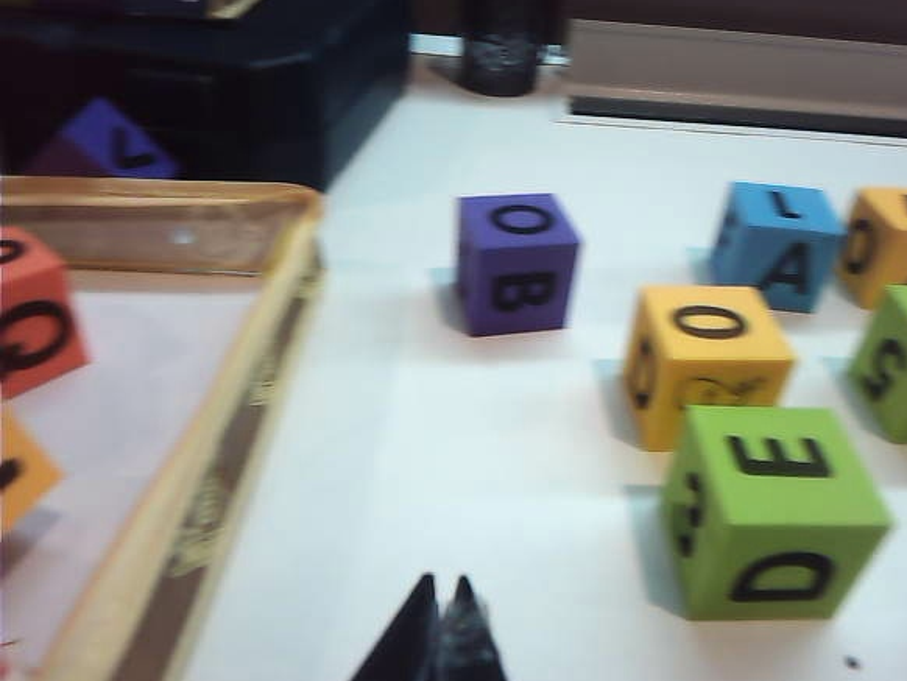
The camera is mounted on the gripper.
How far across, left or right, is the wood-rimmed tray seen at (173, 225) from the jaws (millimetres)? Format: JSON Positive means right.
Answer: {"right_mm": -161}
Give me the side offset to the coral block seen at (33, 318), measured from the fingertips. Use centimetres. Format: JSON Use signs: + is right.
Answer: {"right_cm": -18.4}
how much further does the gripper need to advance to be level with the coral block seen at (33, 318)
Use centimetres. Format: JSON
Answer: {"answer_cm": 18.2}
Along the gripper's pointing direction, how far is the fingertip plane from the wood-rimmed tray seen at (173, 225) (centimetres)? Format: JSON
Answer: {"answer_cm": 26.5}
